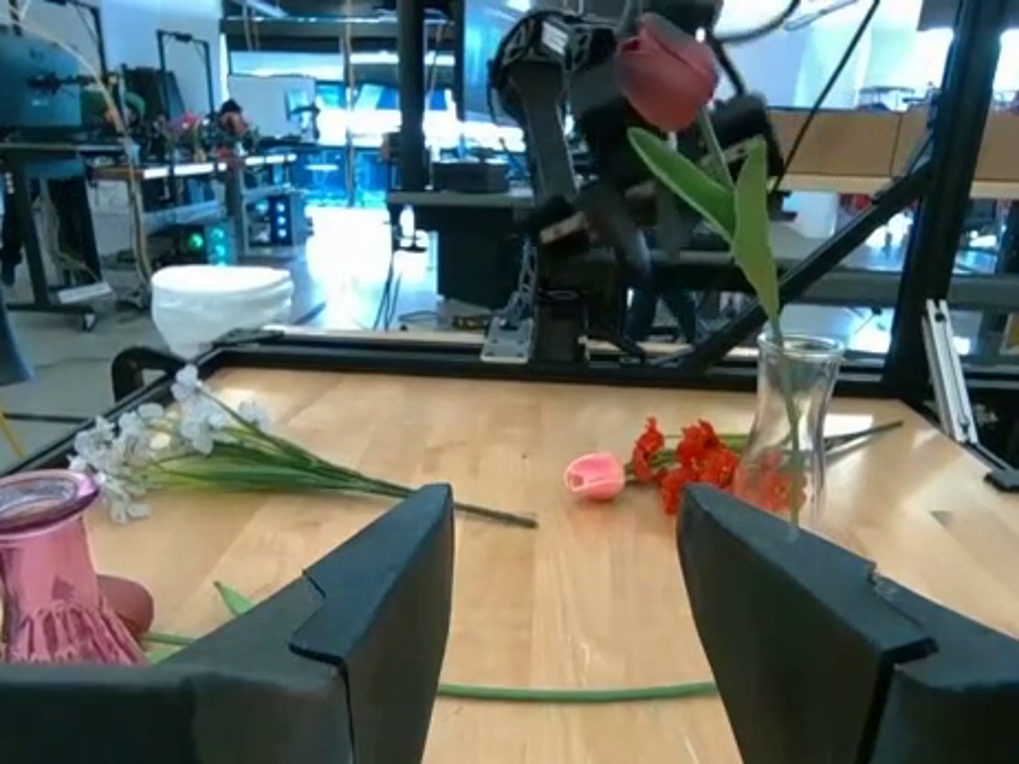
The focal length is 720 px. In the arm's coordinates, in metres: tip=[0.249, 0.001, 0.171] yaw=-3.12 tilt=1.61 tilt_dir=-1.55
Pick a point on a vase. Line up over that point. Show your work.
Vase: at (25, 514)
Going straight down, the gripper lands: below the picture
Error right in the picture ~ -0.132 m
Error up in the picture ~ 0.063 m
Picture right, in the arm's axes = (cos(yaw), sin(yaw)) = (cos(-3.12), sin(-3.12)) = (-1.000, -0.022)
Picture up, in the arm's axes = (-sin(yaw), cos(yaw)) = (0.022, -1.000)
Move = error right * picture right + error up * picture up = -0.132 * (-1.000, -0.022) + 0.063 * (0.022, -1.000) = (0.133, -0.060) m
Goal = tip + move = (0.249, 0.001) + (0.133, -0.060) = (0.382, -0.059) m
Distance to move = sqrt(0.133**2 + (-0.060)**2) = 0.146 m
Lined up already (within 0.02 m)? 0.146 >= 0.02, so no
